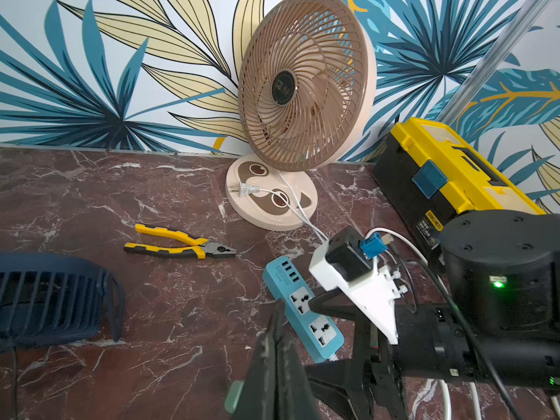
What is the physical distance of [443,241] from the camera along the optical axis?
177 mm

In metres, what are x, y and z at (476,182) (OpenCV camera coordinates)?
(0.394, -0.053, 0.483)

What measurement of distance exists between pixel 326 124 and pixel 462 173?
0.346 m

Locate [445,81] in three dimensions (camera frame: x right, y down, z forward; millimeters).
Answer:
(465, -338, 673)

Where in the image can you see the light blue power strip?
(302, 309)

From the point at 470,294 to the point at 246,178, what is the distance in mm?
431

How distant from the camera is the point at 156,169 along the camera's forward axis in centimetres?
50.0

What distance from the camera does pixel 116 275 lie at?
1.150 ft

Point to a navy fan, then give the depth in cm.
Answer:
[18, 298], 19.3 cm

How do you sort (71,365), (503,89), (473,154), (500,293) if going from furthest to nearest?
(503,89) > (473,154) > (71,365) > (500,293)

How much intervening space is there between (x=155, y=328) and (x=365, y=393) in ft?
0.919

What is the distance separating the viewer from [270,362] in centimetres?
7.6

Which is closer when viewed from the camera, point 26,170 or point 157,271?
point 157,271

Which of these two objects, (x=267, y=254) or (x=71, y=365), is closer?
(x=71, y=365)

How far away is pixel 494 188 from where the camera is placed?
0.494 m

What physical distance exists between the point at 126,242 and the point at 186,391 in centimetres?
23.3

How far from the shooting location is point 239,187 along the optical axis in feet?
1.658

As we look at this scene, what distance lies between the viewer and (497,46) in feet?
2.046

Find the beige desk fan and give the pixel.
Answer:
(302, 84)

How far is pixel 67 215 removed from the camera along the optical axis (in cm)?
38.3
